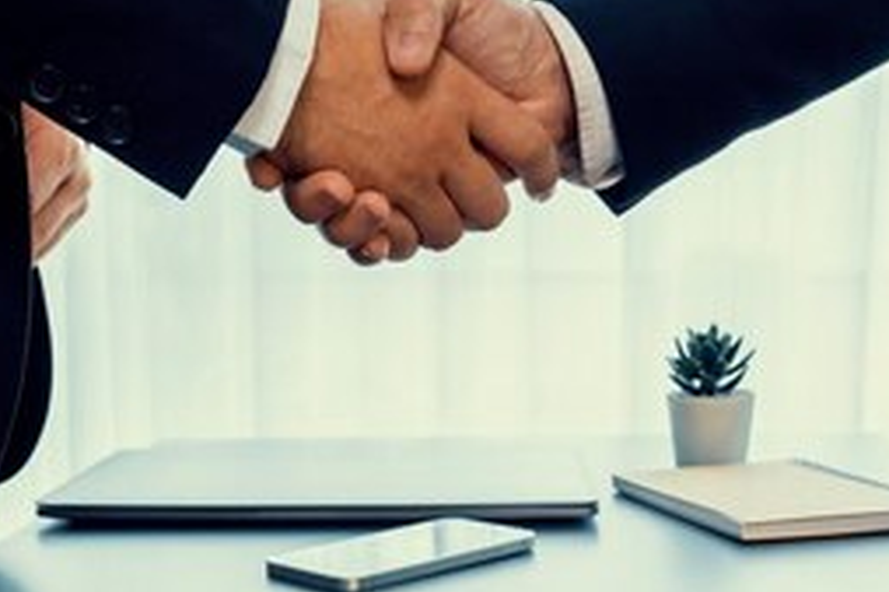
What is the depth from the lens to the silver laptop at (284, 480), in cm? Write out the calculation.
Opposite edges: (62, 484), (597, 480)
Real size parallel to the image plane ≈ 34.0 cm
Apparent size = √((597 − 62)² + (484 − 480)²) = 535 px
Focal length ≈ 1620 px
Distance = focal length × real size ÷ apparent size = 1620 × 34.0 ÷ 535 = 103.0 cm
